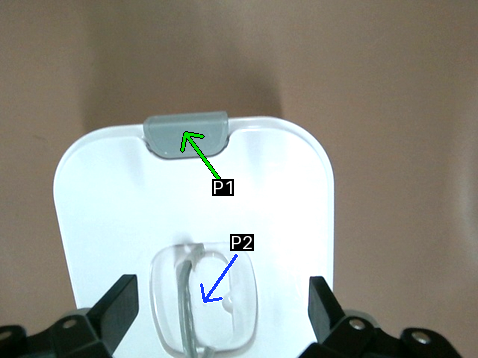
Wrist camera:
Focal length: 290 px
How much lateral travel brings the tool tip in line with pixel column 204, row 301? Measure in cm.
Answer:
2.4cm to the left
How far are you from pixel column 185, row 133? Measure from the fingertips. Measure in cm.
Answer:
11.7cm
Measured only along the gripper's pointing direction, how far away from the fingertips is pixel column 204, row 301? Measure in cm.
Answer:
9.6cm
